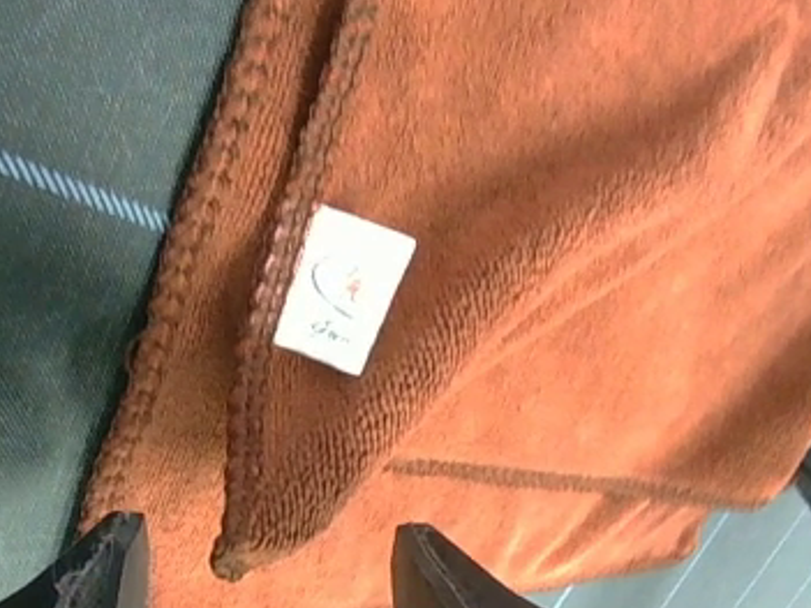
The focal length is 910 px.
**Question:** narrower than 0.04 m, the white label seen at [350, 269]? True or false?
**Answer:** true

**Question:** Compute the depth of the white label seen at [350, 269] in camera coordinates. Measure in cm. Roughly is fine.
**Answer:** ~15 cm

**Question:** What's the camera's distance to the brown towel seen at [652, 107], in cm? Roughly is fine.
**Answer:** ~19 cm

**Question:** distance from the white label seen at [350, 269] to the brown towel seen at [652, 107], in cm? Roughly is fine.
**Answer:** ~9 cm

